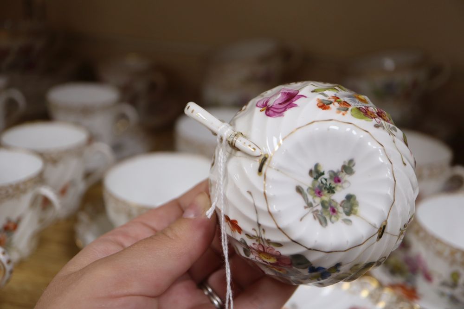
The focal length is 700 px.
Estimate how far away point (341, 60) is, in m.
0.546
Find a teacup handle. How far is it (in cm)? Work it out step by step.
Pixel: (217, 127)
Opposite edges: (185, 105), (261, 155)
Apparent size = √((261 - 185)² + (155 - 105)²) = 91 px
True size ≈ 3.6 cm
Depth = focal length · true size / apparent size = 700 · 3.6 / 91 = 27.7 cm
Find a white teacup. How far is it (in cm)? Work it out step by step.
Pixel: (150, 183)
Opposite edges: (105, 201), (206, 159)
Apparent size = √((206 - 105)² + (201 - 159)²) = 109 px
True size ≈ 7.1 cm
Depth = focal length · true size / apparent size = 700 · 7.1 / 109 = 45.6 cm
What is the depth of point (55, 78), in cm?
59.3
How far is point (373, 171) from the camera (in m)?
0.268
